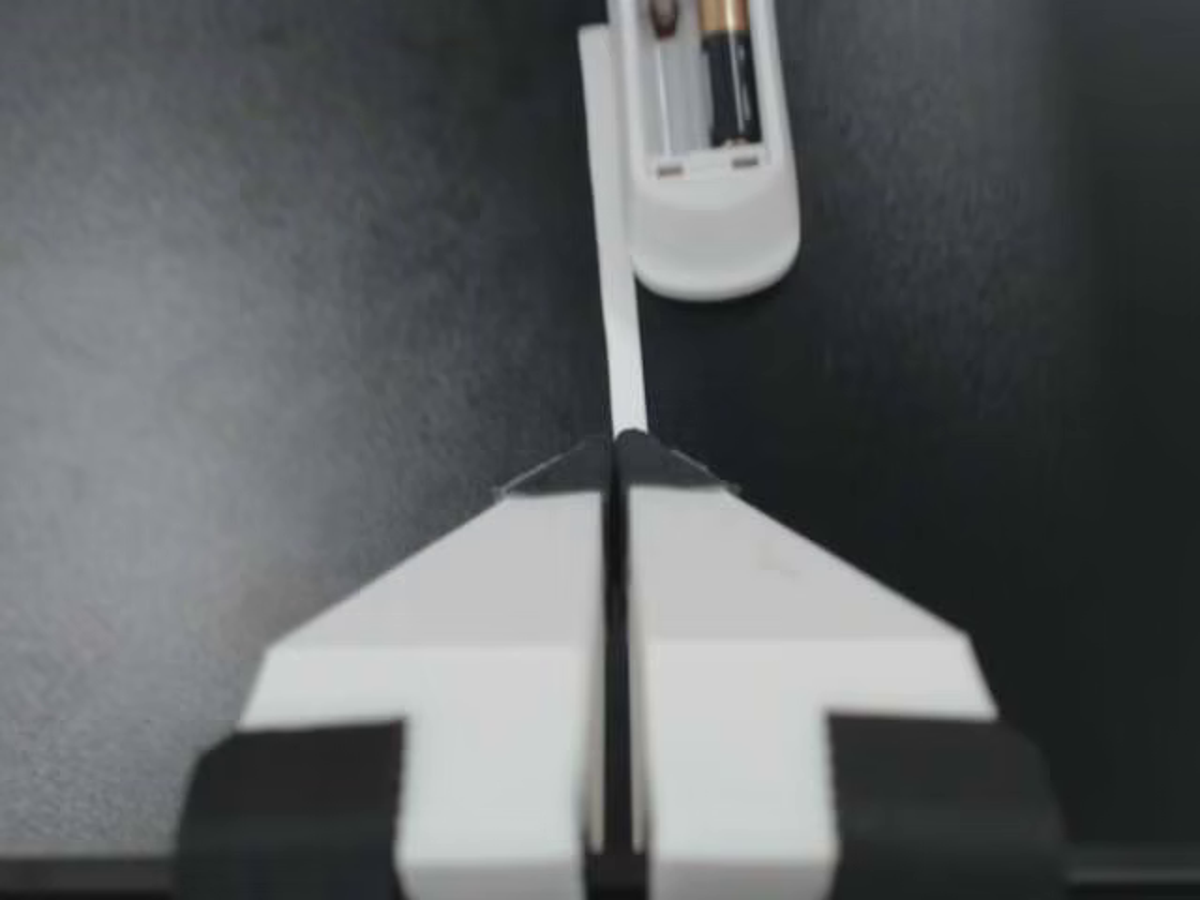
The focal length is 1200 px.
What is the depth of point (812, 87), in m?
0.34
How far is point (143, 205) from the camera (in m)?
0.35
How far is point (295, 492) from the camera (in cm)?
33.0
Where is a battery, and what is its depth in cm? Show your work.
Location: (726, 45)
Edge pixels: (710, 74), (755, 69)
Size in the image = sqrt((755 - 710)^2 + (74 - 69)^2) = 45 px
Actual size ≈ 1.2 cm
Distance from the camera = focal length * actual size / size in the image = 1200 * 1.2 / 45 = 32.0 cm
